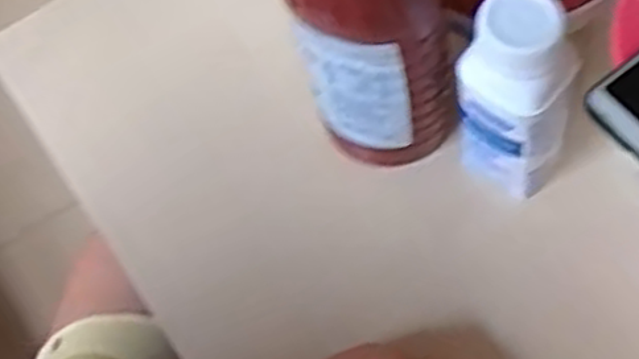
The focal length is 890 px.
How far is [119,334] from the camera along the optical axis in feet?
1.93

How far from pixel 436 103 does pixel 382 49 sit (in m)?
0.07

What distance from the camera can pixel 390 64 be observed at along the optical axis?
0.43 meters

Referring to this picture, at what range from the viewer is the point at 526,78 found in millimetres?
398

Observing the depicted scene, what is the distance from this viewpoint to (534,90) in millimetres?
403

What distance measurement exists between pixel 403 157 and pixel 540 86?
13.3 centimetres

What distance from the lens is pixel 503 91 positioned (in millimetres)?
408

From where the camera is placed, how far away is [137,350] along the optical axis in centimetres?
58.2

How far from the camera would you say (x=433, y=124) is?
490 mm

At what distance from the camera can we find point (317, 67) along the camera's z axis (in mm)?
465

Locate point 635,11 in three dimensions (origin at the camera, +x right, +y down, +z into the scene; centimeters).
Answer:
(15.3, -8.2, 41.2)

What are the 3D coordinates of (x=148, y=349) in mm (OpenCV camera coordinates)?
(-104, 105, 581)

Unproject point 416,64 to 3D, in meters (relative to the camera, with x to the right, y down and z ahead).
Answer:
(0.048, -0.057, 0.432)

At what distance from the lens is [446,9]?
47.5 centimetres
